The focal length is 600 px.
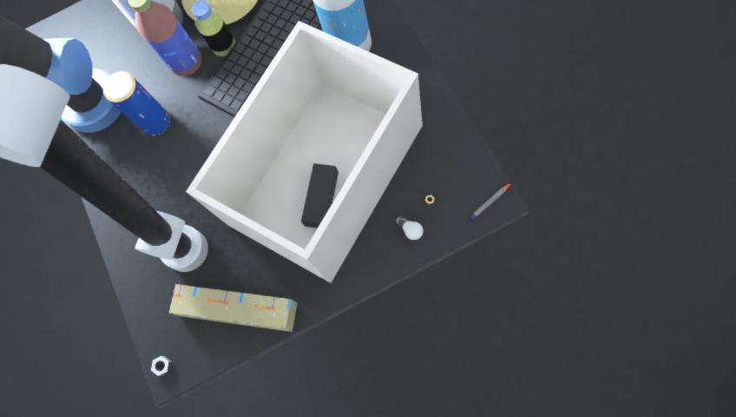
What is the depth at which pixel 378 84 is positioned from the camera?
0.921 m

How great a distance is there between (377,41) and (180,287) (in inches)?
20.96

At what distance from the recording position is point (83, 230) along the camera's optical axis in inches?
79.88

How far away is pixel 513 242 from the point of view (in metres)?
1.840

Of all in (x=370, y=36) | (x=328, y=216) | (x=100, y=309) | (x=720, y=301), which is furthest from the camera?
(x=100, y=309)

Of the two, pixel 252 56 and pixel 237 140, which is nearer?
pixel 237 140

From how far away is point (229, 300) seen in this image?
912mm

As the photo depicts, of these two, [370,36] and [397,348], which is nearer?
[370,36]

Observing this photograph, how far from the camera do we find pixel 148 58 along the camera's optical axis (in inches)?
43.65

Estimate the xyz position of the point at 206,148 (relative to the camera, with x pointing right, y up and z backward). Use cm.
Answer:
(-27.9, 10.2, -103.9)

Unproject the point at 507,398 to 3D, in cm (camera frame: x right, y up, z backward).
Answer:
(39.5, -53.8, -171.1)

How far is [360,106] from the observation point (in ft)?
3.358

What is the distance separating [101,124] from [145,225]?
1.282 ft

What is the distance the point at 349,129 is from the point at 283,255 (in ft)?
0.781

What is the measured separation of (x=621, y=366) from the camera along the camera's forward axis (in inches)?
66.90

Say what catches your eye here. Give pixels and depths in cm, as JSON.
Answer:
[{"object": "block", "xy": [319, 195], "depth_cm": 95.3}, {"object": "bottle", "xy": [167, 36], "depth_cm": 98.1}, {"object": "box", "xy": [233, 307], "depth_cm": 90.7}, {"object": "nut", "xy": [157, 363], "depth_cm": 93.0}]

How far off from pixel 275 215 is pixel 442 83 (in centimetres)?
35.6

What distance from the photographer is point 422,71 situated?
103.2 cm
